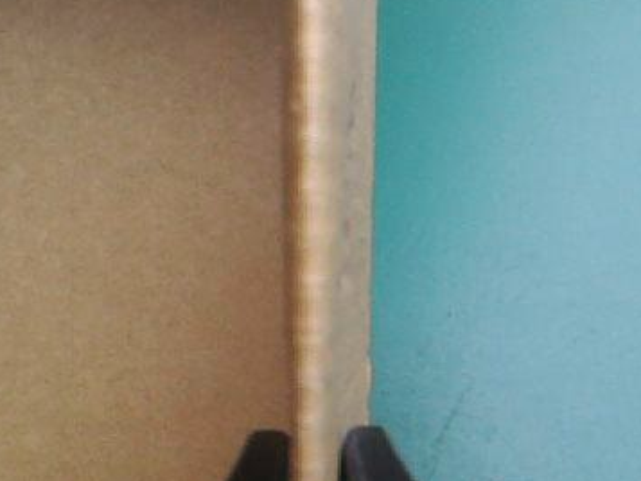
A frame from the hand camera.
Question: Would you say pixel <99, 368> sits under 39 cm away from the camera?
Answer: yes

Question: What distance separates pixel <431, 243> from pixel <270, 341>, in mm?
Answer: roughly 242 mm

